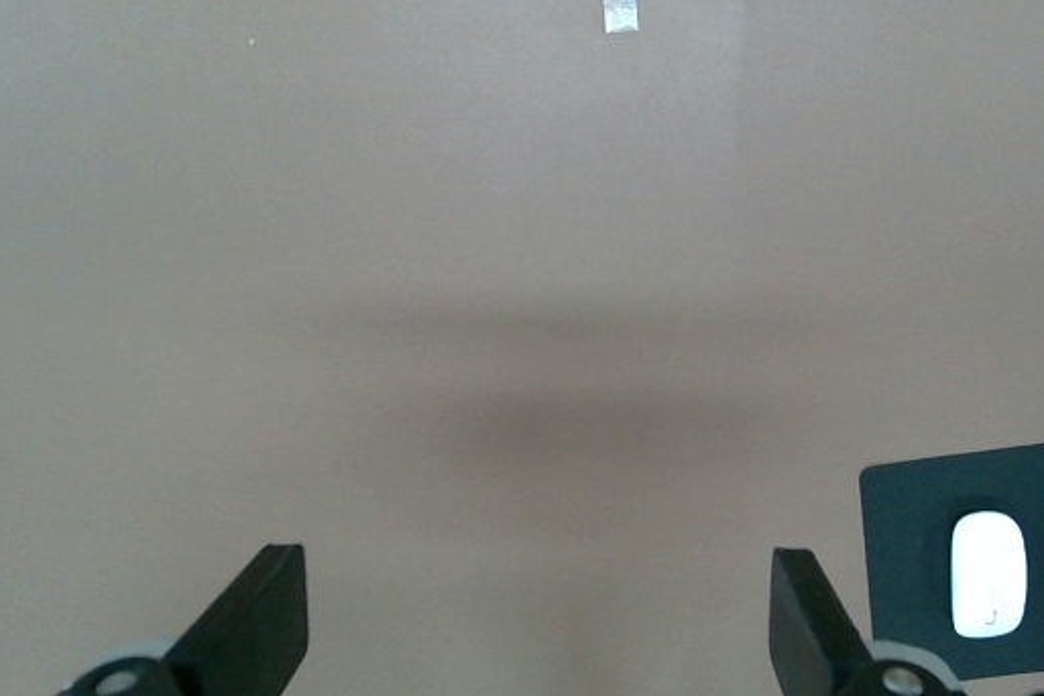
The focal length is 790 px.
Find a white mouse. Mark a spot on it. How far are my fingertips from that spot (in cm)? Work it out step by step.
Where the fingertips would meet: at (540, 565), depth ≈ 16.4 cm
White mouse: at (988, 554), depth ≈ 63.7 cm
Forward = object depth - fingertip depth = 63.7 - 16.4 = 47.3 cm
Right of the fingertips ≈ 33.4 cm
Down from the fingertips ≈ 17.1 cm
Distance = √(forward² + right² + down²) = √(47.3² + 33.4² + 17.1²) = 60.4 cm
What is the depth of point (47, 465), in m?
0.655
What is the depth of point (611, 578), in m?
0.662
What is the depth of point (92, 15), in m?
0.592
